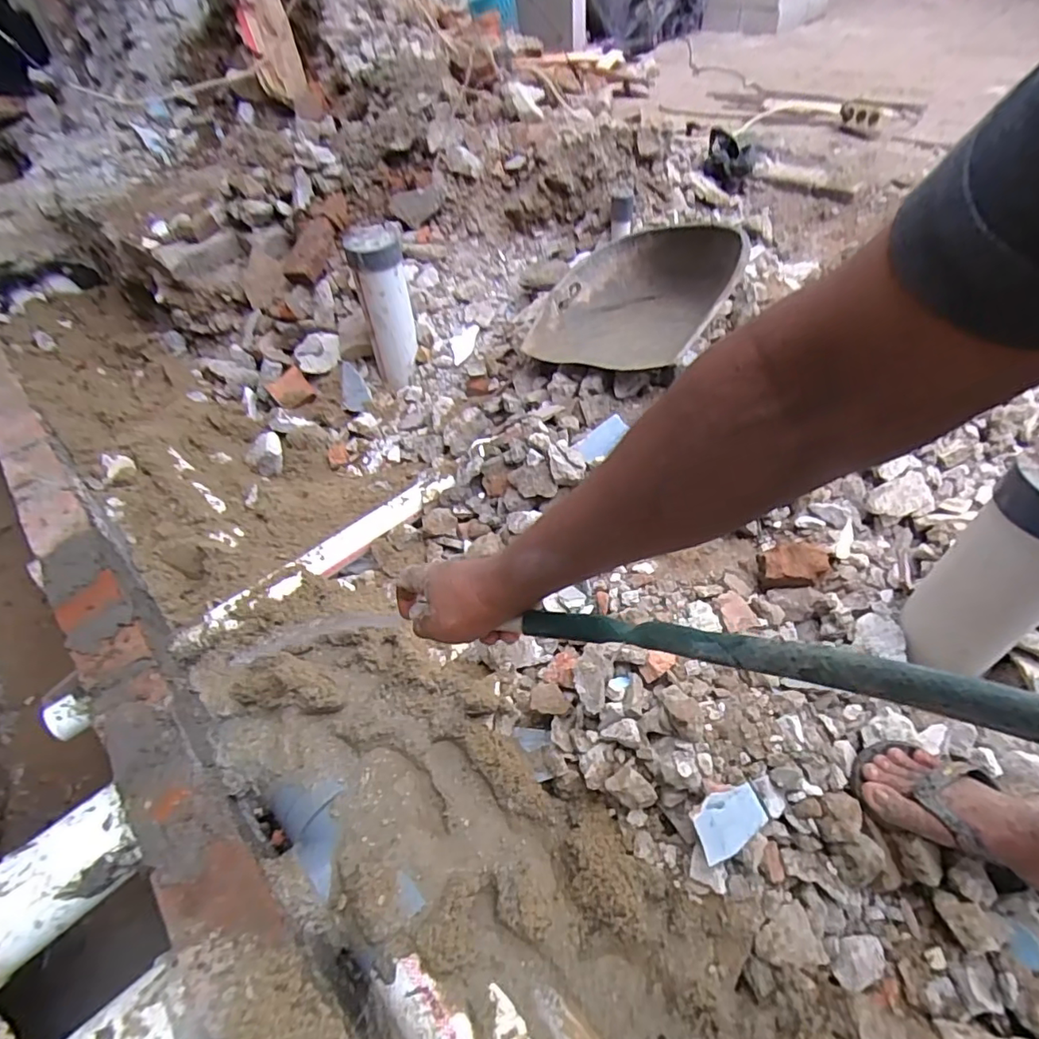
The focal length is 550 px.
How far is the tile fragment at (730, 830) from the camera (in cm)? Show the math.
Edges: (697, 836), (765, 810)
True size ≈ 8.0 cm
Apparent size = √((765 - 697)² + (836 - 810)²) = 73 px
Depth = focal length · true size / apparent size = 550 · 8.0 / 73 = 60.3 cm
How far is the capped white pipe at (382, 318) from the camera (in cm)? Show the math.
Edges: (369, 225), (397, 391)
True size ≈ 40.0 cm
Apparent size = √((397 - 369)² + (391 - 225)²) = 168 px
Depth = focal length · true size / apparent size = 550 · 40.0 / 168 = 131.0 cm
